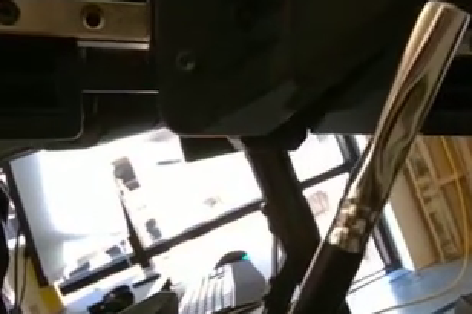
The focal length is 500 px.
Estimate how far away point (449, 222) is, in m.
3.478
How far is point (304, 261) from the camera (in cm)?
50.6
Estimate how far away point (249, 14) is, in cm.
12.3
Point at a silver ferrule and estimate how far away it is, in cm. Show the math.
Location: (442, 22)
Edges: (341, 247), (450, 5)
Apparent span = sqrt((450 - 341)**2 + (247 - 5)**2) = 265 px
Physical span ~ 4.1 cm
Depth = focal length * physical span / apparent span = 500 * 4.1 / 265 = 7.7 cm
